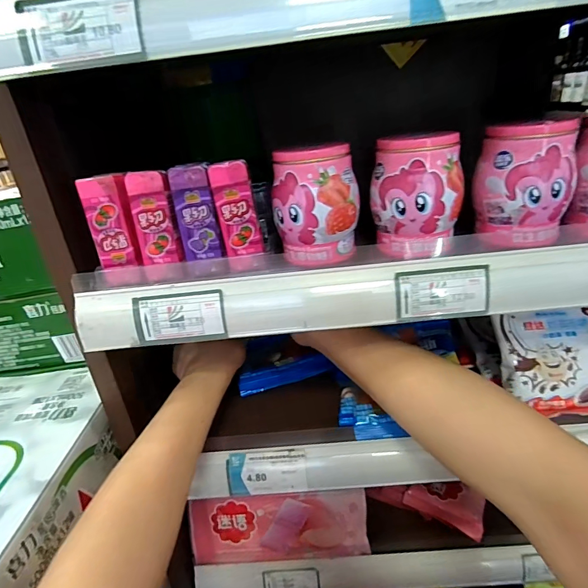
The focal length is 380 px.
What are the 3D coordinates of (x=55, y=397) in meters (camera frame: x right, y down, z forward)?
(-0.229, 0.099, 0.363)

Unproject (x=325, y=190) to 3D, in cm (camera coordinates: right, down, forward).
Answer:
(2.1, -6.9, 25.1)

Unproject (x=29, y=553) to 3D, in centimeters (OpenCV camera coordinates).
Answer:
(-17.3, 17.0, 24.9)

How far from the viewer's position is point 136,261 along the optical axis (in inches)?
10.79

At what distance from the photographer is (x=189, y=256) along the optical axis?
0.898 ft

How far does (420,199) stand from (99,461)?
33.7cm

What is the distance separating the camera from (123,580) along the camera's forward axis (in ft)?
0.698

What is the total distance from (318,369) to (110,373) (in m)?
0.214

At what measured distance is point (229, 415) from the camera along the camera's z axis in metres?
0.387

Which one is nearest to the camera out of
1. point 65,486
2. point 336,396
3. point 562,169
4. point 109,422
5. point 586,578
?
point 586,578

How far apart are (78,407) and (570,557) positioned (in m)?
0.378

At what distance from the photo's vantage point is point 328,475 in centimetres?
34.6

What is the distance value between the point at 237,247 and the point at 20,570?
250mm

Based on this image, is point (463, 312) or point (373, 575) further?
point (373, 575)

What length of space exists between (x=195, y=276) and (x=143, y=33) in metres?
0.145

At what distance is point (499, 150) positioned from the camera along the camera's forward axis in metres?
0.252

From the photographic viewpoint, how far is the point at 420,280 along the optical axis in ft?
0.857

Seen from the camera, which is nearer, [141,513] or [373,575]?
[141,513]

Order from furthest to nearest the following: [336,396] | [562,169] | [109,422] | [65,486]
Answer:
[336,396] → [109,422] → [65,486] → [562,169]

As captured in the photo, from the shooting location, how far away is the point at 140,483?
249 millimetres

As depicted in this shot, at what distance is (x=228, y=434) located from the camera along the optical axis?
37.0 cm

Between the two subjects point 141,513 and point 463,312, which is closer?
point 141,513

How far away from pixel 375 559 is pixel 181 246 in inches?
16.08
